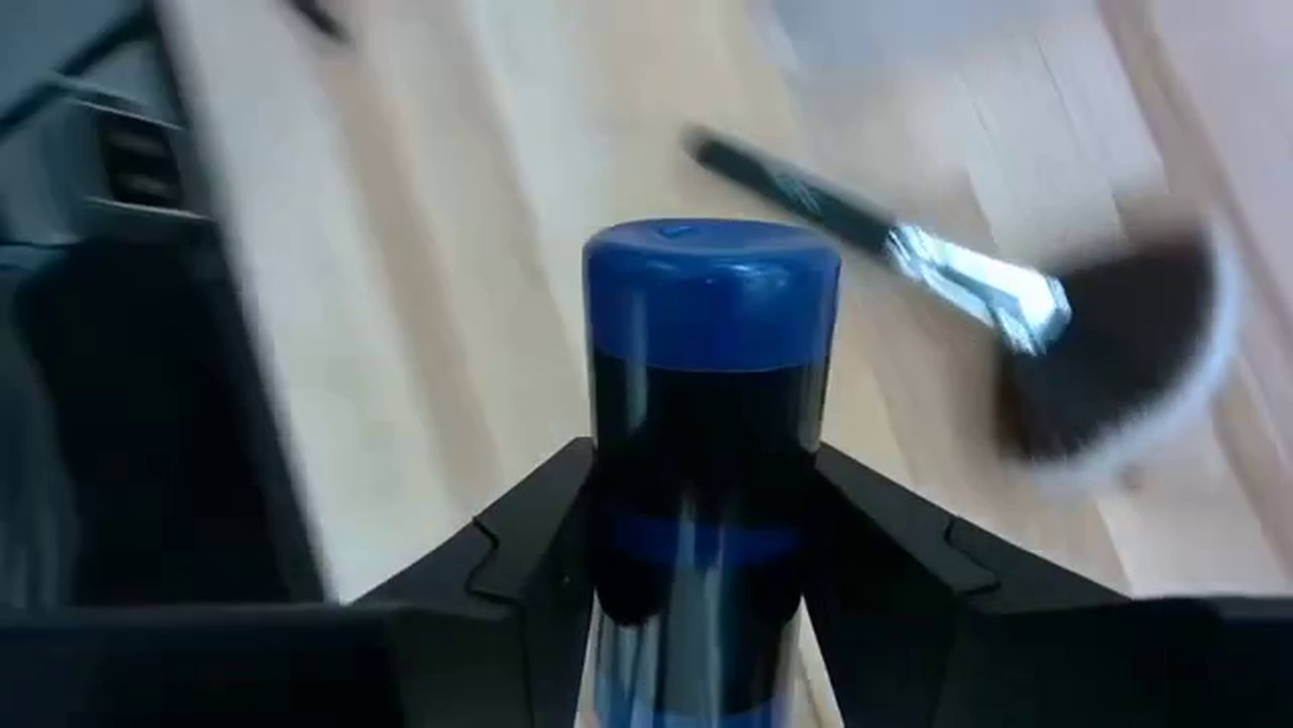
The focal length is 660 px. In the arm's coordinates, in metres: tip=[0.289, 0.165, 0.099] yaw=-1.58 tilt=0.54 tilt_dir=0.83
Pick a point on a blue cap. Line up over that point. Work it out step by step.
Blue cap: pixel (708, 286)
Spot straight below the gripper: (707, 472)
Offset right in the image ≈ 0.012 m
Offset up in the image ≈ 0.027 m
Image right, in the arm's axes = (cos(yaw), sin(yaw)) = (cos(-1.58), sin(-1.58)) = (-0.009, -1.000)
Image up, in the arm's axes = (-sin(yaw), cos(yaw)) = (1.000, -0.009)
Move = offset right × image right + offset up × image up = 0.012 × (-0.009, -1.000) + 0.027 × (1.000, -0.009) = (0.027, -0.012) m
Goal = tip + move = (0.289, 0.165) + (0.027, -0.012) = (0.316, 0.153) m
Distance to move = √(0.027² + (-0.012)²) = 0.030 m
Lined up before the move (within 0.02 m)? 0.030 ≥ 0.02, so no
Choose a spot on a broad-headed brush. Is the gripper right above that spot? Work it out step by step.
Broad-headed brush: pixel (950, 274)
Spot straight below the gripper: (707, 472)
Offset right in the image ≈ 0.038 m
Offset up in the image ≈ 0.042 m
Image right, in the arm's axes = (cos(yaw), sin(yaw)) = (cos(-1.58), sin(-1.58)) = (-0.009, -1.000)
Image up, in the arm's axes = (-sin(yaw), cos(yaw)) = (1.000, -0.009)
Move = offset right × image right + offset up × image up = 0.038 × (-0.009, -1.000) + 0.042 × (1.000, -0.009) = (0.042, -0.038) m
Goal = tip + move = (0.289, 0.165) + (0.042, -0.038) = (0.331, 0.127) m
Distance to move = √(0.042² + (-0.038)²) = 0.057 m
Lined up (within 0.02 m)? 0.057 ≥ 0.02, so no
